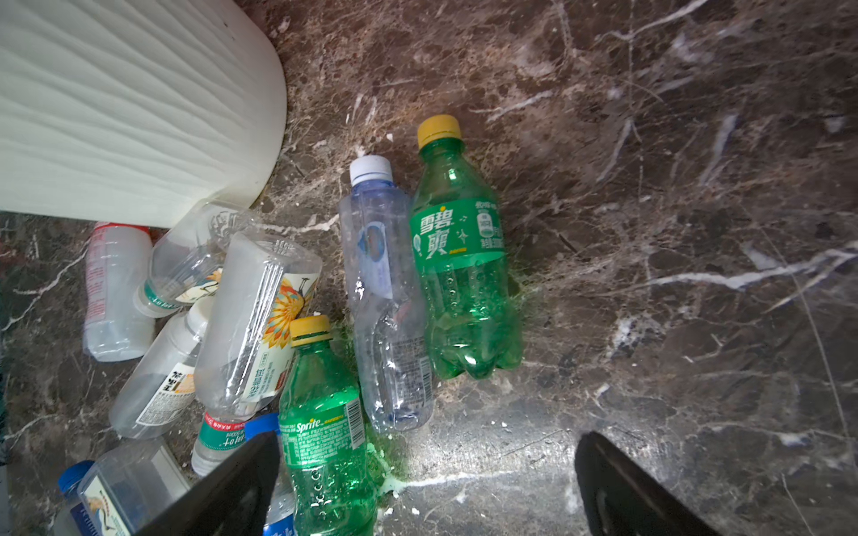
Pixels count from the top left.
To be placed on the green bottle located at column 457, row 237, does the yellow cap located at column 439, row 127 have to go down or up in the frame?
down
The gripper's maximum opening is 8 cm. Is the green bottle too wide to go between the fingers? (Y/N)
N
